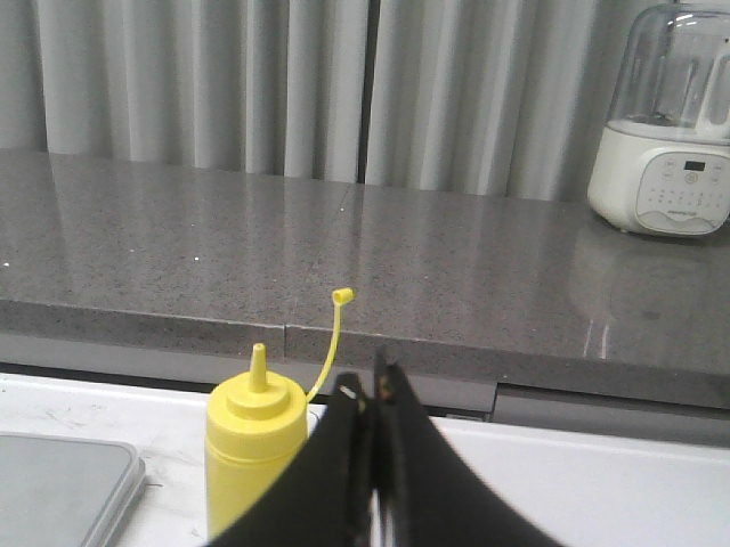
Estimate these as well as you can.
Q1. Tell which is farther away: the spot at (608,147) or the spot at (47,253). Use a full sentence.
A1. Between the spot at (608,147) and the spot at (47,253), the object deeper in the scene is the spot at (608,147).

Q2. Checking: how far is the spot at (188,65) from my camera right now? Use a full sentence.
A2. The camera depth at the spot at (188,65) is 1121 mm.

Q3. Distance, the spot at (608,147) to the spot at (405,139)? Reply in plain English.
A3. Straight-line distance, the spot at (608,147) to the spot at (405,139): 384 mm.

